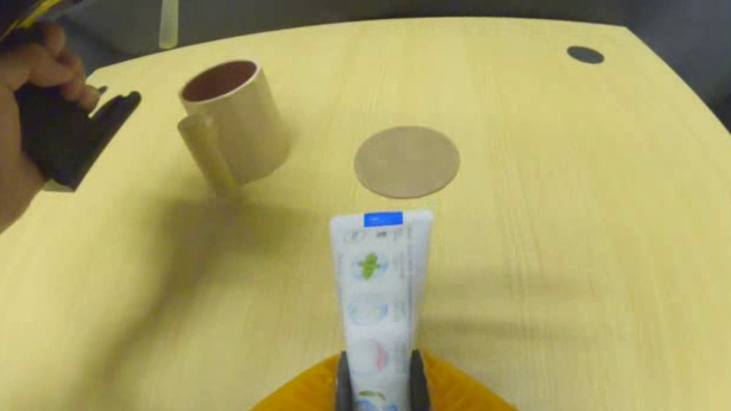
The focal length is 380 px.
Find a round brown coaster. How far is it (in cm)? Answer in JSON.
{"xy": [405, 157], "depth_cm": 33.3}
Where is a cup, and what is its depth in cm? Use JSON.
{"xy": [231, 127], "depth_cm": 28.4}
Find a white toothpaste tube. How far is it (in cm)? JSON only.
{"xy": [379, 240], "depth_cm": 14.8}
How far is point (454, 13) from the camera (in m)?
0.54
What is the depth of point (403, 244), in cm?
14.7
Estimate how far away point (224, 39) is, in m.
0.59
